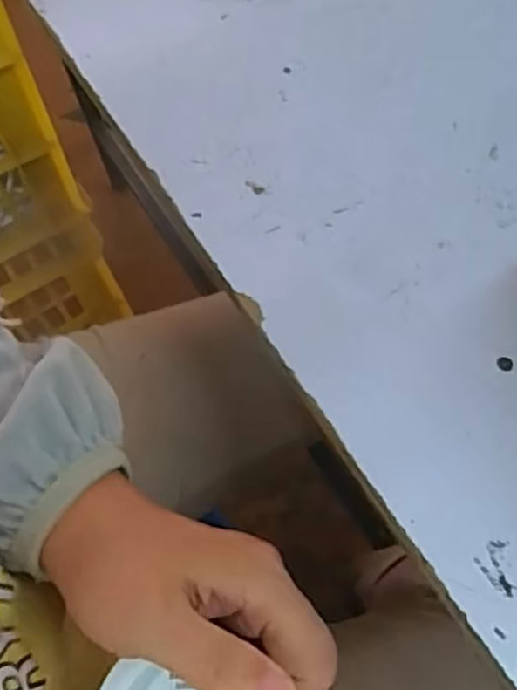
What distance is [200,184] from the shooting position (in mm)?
393

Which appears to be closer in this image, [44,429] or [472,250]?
[44,429]

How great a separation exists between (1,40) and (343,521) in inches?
29.30

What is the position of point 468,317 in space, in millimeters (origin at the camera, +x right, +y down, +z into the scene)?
(111, -16, 345)

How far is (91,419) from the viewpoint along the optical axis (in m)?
0.29

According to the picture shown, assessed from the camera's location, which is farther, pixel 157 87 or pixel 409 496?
pixel 157 87

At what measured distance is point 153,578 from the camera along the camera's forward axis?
9.51 inches

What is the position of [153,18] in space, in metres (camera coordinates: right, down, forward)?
(-0.076, -0.239, 0.462)

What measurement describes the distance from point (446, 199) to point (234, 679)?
0.27 m

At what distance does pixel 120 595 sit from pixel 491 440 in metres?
0.18

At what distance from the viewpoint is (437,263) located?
1.181ft

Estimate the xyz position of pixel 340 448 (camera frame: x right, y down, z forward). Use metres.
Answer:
(0.040, 0.047, 0.323)

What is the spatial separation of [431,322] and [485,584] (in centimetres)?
12.5

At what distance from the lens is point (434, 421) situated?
0.33 metres

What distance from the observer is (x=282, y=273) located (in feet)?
1.19

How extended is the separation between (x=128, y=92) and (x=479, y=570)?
0.35 m

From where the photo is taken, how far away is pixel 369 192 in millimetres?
381

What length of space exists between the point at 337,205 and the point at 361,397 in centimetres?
11.7

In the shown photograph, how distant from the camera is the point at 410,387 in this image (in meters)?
0.33

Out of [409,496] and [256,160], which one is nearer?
[409,496]

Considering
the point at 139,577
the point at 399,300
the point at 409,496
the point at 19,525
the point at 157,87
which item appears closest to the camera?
the point at 139,577

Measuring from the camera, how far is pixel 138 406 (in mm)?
496

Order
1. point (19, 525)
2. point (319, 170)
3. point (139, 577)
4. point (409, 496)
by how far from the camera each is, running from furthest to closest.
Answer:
point (319, 170) > point (409, 496) > point (19, 525) > point (139, 577)
